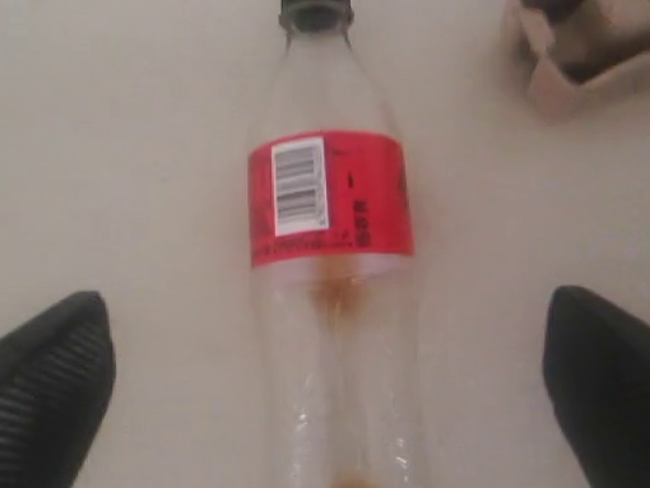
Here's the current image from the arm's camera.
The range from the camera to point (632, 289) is 11 in.
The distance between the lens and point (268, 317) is 10 in.
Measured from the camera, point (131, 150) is 12 in away.
